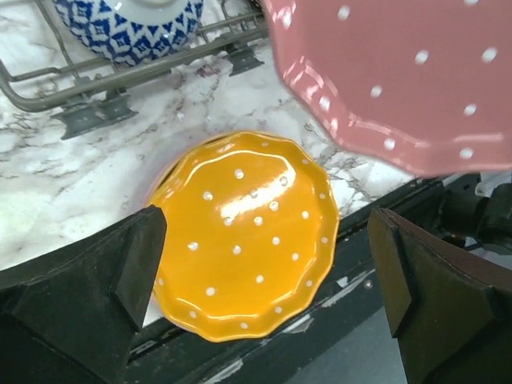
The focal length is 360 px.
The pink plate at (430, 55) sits 12.1 centimeters from the gripper's fingertips.
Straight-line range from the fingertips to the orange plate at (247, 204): 19.9 centimeters.
